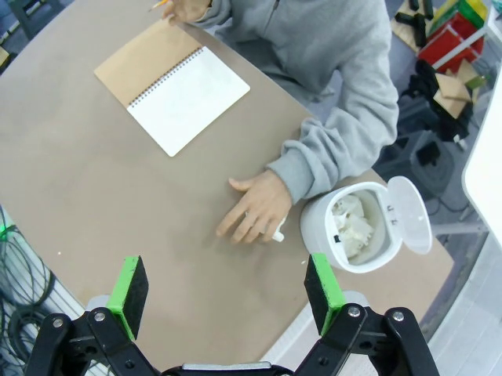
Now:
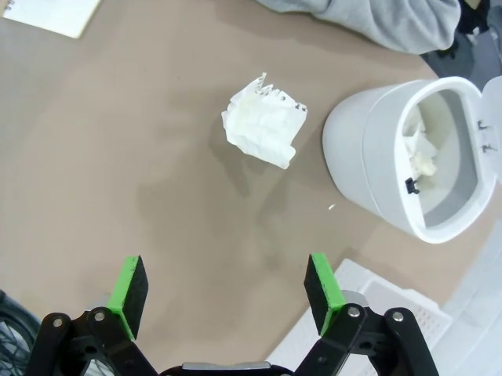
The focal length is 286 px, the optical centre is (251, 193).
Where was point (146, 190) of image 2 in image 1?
[194, 237]
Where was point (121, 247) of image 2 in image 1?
[171, 269]
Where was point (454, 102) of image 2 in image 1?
[374, 196]
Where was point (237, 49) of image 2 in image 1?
[257, 165]
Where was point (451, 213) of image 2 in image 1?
[372, 261]
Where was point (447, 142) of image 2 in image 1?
[378, 223]
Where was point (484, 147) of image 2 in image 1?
[392, 221]
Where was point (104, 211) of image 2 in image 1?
[166, 245]
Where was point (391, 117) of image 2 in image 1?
[327, 204]
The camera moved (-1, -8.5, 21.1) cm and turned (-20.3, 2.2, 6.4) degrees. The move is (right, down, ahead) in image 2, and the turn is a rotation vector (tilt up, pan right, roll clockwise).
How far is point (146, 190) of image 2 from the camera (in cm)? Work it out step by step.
Same point in image 1: (194, 237)
Lens distortion: too large to triangulate
Depth ≈ 29.0 cm
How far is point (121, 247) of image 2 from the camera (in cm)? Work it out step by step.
Same point in image 1: (171, 269)
Lens distortion: too large to triangulate
Depth ≈ 29.9 cm
